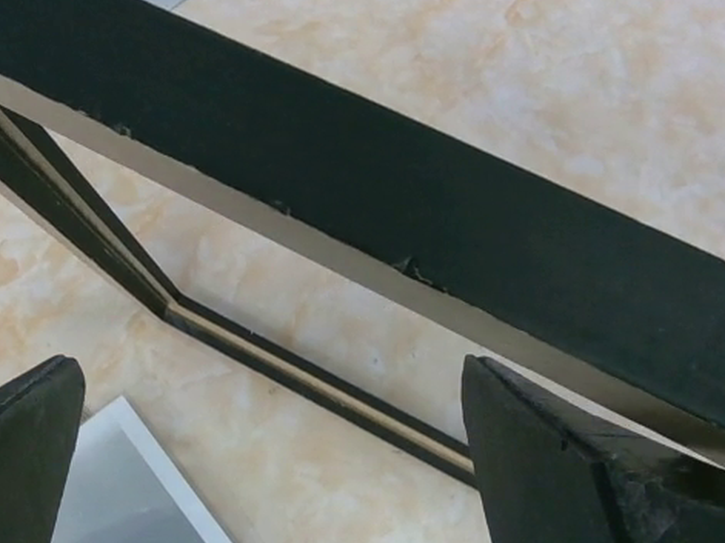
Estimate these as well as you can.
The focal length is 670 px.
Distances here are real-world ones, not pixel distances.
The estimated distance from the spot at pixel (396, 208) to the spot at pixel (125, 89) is 4.1 centimetres.
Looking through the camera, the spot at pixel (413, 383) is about 41.7 centimetres away.
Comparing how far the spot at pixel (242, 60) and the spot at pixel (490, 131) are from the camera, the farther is the spot at pixel (490, 131).
